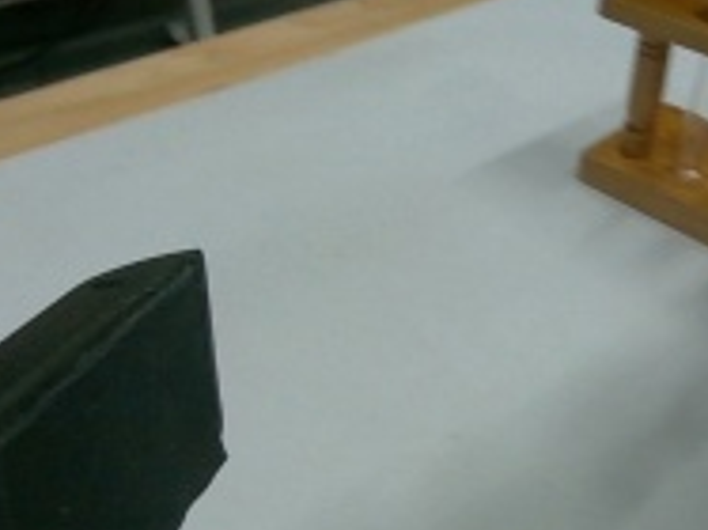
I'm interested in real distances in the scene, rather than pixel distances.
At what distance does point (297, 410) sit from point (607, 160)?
0.171m

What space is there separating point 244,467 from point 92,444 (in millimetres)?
183

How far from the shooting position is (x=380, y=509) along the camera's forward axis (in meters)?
0.235

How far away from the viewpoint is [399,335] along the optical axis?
0.288m

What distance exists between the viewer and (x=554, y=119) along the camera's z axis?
0.397 metres

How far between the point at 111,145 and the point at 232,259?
106 millimetres

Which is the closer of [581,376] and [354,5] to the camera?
[581,376]

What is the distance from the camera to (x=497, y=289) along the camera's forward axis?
302 millimetres

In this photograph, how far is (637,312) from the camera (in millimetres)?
287

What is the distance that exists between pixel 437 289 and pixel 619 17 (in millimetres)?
125

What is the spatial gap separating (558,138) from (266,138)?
136mm

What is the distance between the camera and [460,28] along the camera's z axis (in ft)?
1.591

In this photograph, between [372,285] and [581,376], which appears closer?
[581,376]

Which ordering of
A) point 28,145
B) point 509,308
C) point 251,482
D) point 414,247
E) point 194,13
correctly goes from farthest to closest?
1. point 194,13
2. point 28,145
3. point 414,247
4. point 509,308
5. point 251,482

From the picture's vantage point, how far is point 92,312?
0.256ft

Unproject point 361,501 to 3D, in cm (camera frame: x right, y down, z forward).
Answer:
(0.3, 6.7, 23.7)

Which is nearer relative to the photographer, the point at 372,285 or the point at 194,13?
the point at 372,285

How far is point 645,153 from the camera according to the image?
337 millimetres

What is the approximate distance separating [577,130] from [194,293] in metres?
0.332

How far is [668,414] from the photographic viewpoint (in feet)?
0.819

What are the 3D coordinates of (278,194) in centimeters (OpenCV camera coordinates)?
(-3.0, -3.0, 36.0)

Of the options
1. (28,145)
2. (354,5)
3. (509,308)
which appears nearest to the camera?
(509,308)

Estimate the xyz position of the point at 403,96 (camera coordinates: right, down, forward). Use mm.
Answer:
(26, -86, 422)
